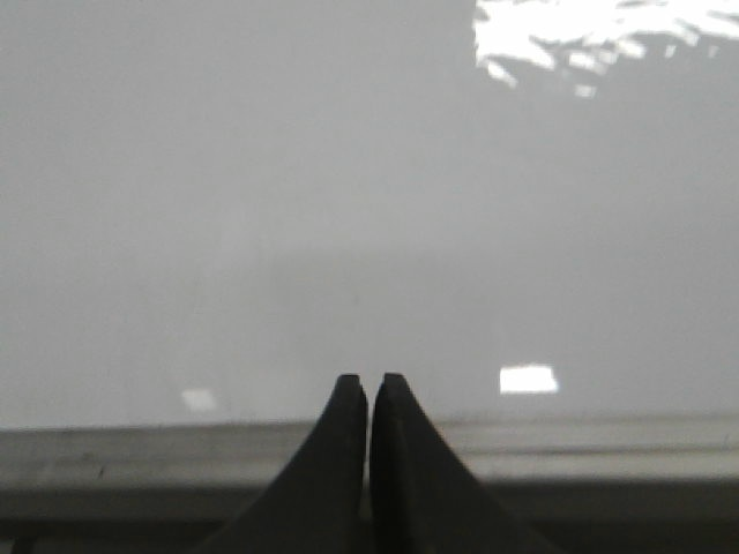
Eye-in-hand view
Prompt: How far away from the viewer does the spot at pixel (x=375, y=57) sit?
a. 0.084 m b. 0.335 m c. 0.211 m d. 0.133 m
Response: c

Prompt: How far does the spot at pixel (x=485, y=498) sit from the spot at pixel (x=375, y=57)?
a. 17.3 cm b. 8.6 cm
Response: a

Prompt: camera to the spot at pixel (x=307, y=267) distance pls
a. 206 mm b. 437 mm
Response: a

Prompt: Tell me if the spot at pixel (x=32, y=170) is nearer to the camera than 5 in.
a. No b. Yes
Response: a

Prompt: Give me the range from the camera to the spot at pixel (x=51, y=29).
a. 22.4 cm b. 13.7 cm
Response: a

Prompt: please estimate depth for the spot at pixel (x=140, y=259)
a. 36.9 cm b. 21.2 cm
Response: b

